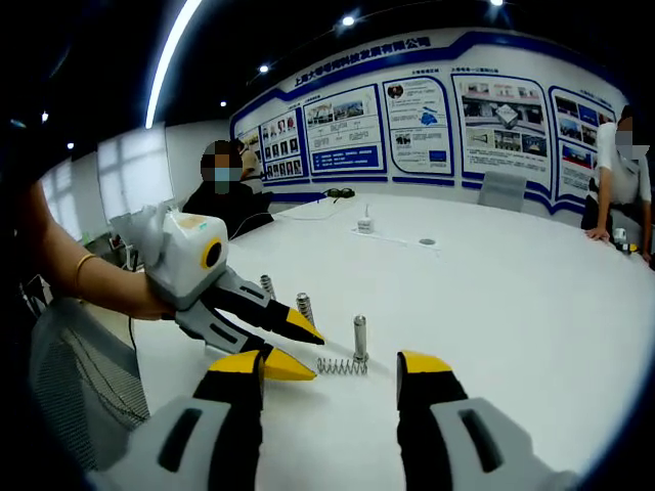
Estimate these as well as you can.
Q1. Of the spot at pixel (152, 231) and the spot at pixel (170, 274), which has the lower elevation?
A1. the spot at pixel (170, 274)

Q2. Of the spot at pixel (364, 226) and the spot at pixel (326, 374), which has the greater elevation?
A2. the spot at pixel (364, 226)

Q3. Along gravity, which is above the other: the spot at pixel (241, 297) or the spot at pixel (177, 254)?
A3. the spot at pixel (177, 254)

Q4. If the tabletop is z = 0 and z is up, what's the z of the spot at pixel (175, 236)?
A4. about 0.165 meters

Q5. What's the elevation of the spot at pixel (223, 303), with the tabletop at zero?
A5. about 0.080 meters

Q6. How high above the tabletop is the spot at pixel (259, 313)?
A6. about 0.066 meters

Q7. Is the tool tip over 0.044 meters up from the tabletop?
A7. yes

